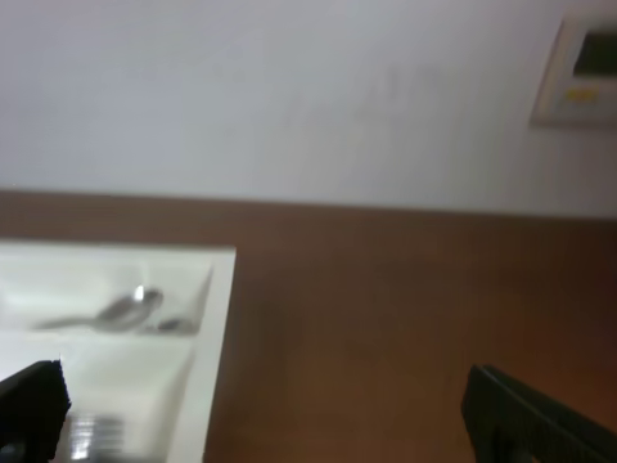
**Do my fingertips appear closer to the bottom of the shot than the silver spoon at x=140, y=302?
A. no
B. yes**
B

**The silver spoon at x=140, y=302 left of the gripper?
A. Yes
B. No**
A

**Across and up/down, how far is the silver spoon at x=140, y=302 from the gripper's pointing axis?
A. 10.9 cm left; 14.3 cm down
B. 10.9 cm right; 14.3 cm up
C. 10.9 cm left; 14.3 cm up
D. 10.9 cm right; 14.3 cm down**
A

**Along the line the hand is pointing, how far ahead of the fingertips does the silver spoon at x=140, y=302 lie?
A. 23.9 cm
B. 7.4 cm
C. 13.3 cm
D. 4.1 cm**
A

